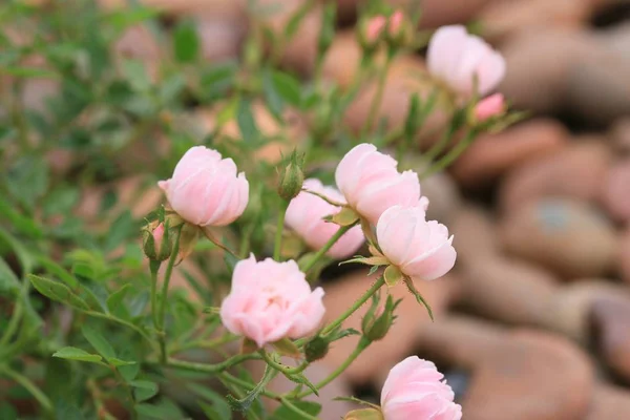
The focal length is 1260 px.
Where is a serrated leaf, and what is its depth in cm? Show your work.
Pixel: (57, 292)
Edge pixels: (28, 277), (88, 308)
Apparent span = sqrt((88 - 28)^2 + (308 - 277)^2) = 68 px
True span ≈ 2.5 cm
Depth = focal length * true span / apparent span = 1260 * 2.5 / 68 = 46.3 cm
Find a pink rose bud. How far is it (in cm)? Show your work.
Pixel: (271, 301)
Edge pixels: (227, 296), (324, 310)
Apparent span = sqrt((324 - 227)^2 + (310 - 296)^2) = 98 px
True span ≈ 3.2 cm
Depth = focal length * true span / apparent span = 1260 * 3.2 / 98 = 41.1 cm
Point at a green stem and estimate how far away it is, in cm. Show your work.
Pixel: (166, 296)
Edge pixels: (162, 363), (180, 228)
Apparent span = sqrt((180 - 162)^2 + (363 - 228)^2) = 136 px
True span ≈ 5.1 cm
Depth = focal length * true span / apparent span = 1260 * 5.1 / 136 = 47.2 cm
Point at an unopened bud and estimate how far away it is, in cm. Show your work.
Pixel: (292, 177)
Edge pixels: (287, 201), (296, 152)
Apparent span = sqrt((296 - 287)^2 + (201 - 152)^2) = 50 px
True span ≈ 1.8 cm
Depth = focal length * true span / apparent span = 1260 * 1.8 / 50 = 45.4 cm
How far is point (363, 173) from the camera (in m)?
0.453
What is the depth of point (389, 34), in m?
0.622
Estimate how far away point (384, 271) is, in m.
0.449
